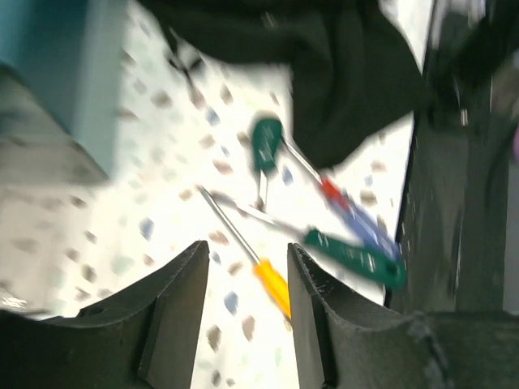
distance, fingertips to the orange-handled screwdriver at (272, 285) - 14.0 cm
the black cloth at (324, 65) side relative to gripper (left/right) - Right
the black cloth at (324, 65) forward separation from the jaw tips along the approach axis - 24.3 cm
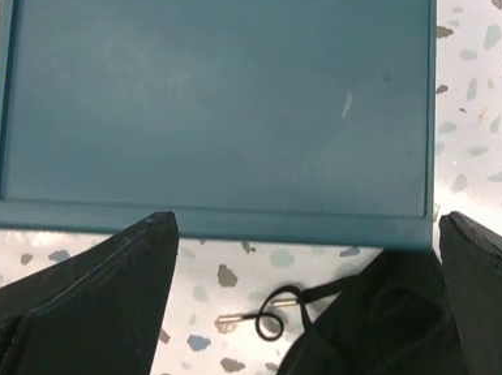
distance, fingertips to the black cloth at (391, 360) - 21.2 cm
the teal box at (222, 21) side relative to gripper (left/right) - Left
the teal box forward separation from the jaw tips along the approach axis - 14.1 cm
